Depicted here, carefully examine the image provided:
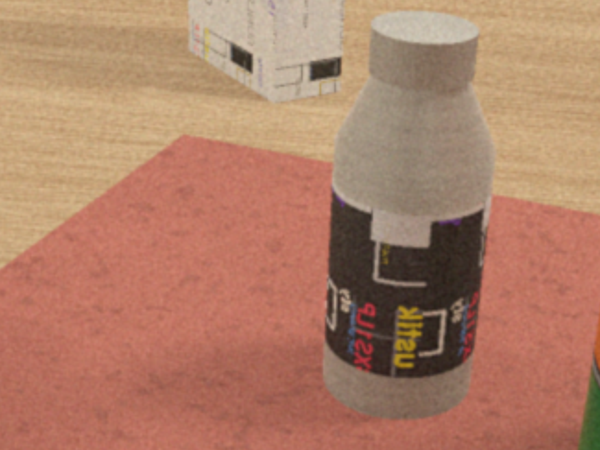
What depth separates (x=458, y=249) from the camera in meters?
0.344

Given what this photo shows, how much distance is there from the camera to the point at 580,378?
0.389 meters

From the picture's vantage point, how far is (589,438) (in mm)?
321

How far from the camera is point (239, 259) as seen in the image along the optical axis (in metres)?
0.455

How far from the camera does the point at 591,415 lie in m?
0.319

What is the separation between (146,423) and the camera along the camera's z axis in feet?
1.187

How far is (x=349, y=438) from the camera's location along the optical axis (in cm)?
35.7

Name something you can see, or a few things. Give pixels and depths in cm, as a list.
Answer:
- bottle [408, 222]: 33.6 cm

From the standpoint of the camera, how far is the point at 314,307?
42.5cm
